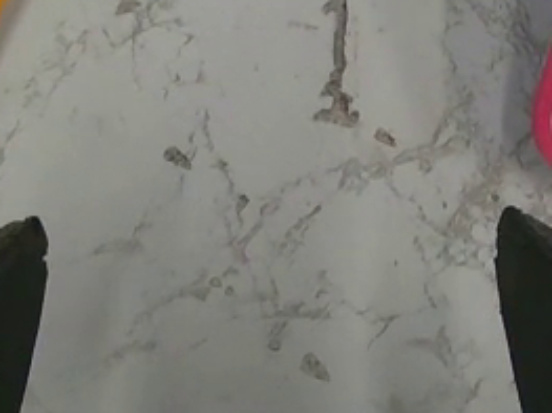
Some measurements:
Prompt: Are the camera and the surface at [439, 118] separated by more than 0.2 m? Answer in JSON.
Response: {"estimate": true}

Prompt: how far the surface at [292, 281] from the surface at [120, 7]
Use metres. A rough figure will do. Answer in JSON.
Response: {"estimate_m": 0.12}

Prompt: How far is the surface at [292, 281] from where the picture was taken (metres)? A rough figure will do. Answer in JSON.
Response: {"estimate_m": 0.29}

